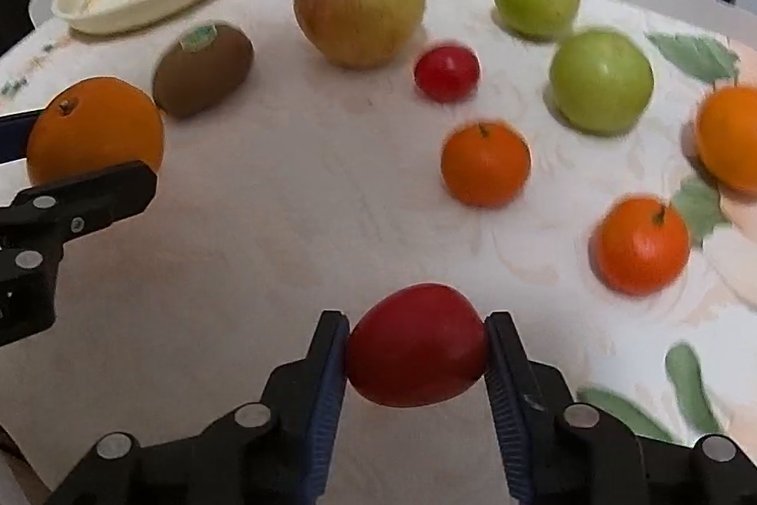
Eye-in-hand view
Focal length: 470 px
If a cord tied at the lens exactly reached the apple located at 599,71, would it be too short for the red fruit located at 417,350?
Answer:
no
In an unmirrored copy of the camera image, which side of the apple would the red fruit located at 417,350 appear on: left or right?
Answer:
left
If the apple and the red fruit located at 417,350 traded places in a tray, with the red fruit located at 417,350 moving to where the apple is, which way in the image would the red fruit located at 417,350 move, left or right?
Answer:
right
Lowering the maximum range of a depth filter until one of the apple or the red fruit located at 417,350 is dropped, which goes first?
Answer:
the apple
